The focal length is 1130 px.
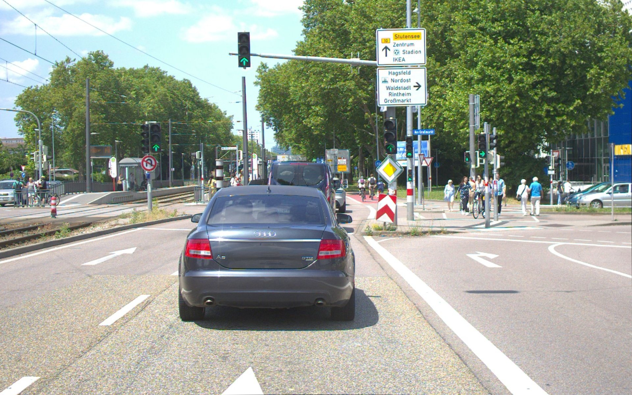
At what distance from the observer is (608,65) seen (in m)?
74.0

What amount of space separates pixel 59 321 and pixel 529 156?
2685 inches

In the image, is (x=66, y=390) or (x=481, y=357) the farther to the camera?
(x=481, y=357)

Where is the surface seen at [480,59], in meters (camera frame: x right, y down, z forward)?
(11.43, -9.14, 77.61)

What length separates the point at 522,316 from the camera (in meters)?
12.5

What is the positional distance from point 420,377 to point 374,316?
12.4ft

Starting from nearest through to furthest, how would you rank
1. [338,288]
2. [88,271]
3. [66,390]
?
[66,390] → [338,288] → [88,271]

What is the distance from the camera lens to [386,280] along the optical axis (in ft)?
54.7

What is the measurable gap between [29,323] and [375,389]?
15.8ft

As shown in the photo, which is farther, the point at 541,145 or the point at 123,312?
the point at 541,145

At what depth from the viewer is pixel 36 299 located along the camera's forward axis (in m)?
13.9

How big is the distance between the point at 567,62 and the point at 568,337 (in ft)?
214

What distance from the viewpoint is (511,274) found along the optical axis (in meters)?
18.0

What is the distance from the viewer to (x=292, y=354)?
9.90 metres

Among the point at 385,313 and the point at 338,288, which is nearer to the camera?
the point at 338,288

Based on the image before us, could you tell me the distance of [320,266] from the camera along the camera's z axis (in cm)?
1071

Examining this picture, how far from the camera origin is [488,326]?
11456 millimetres

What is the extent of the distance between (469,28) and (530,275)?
61421mm

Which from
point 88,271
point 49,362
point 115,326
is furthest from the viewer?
point 88,271

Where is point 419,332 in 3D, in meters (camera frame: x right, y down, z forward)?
(1.05, 1.38, 11.26)

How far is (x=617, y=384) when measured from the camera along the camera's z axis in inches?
331

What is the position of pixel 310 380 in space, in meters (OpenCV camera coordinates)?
(-0.03, 1.40, 8.49)

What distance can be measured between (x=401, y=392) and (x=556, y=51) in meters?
69.4
